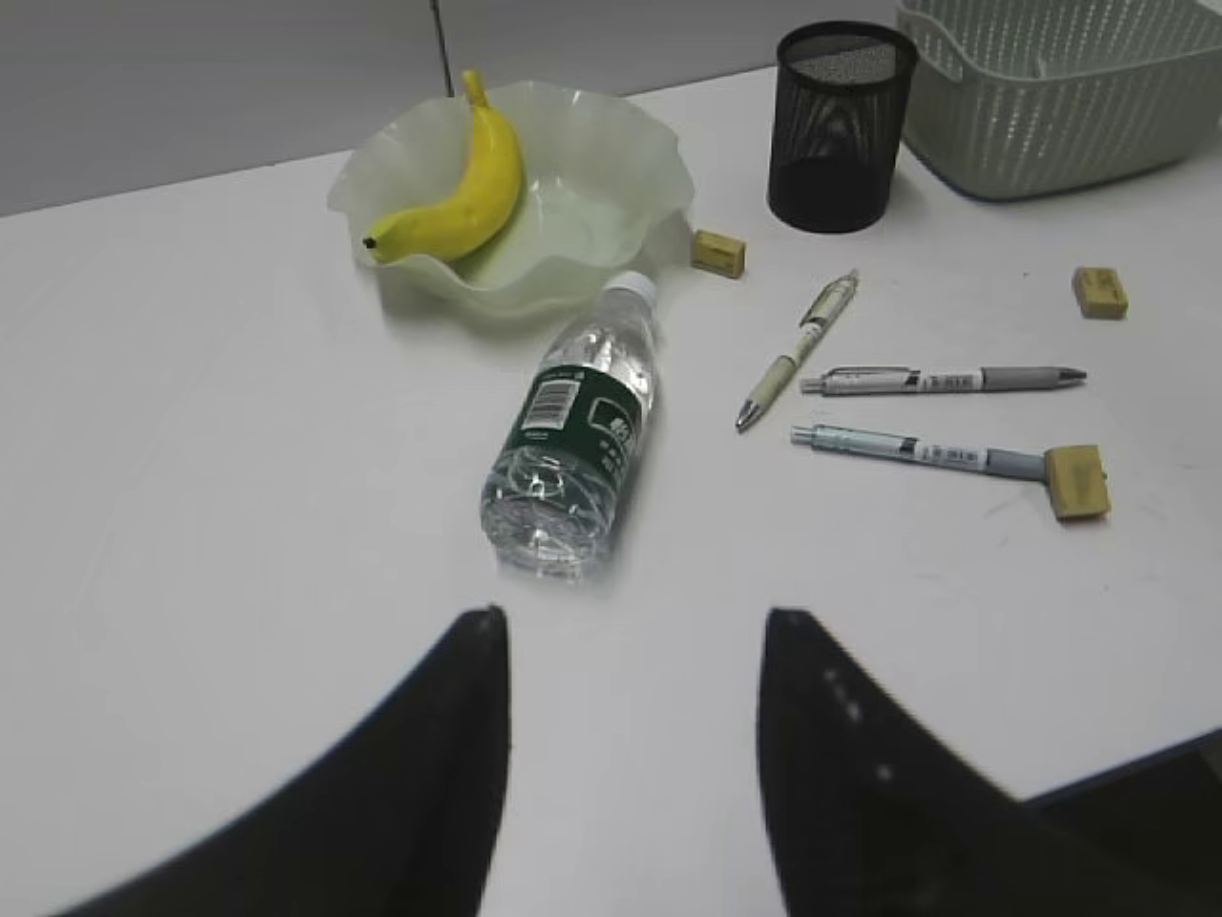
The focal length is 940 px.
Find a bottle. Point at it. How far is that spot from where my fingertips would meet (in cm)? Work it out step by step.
Where the fingertips would meet: at (629, 670), depth ≈ 12.0 cm
Bottle: at (571, 430), depth ≈ 41.7 cm
Ahead = object depth - fingertip depth = 41.7 - 12.0 = 29.7 cm
Right of the fingertips ≈ -2.0 cm
Down from the fingertips ≈ -2.8 cm
Distance = sqrt(ahead^2 + right^2 + down^2) = sqrt(29.7^2 + (-2.0)^2 + (-2.8)^2) = 29.9 cm
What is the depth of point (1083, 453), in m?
0.437
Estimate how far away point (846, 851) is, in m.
0.081
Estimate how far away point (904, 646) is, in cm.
39.7
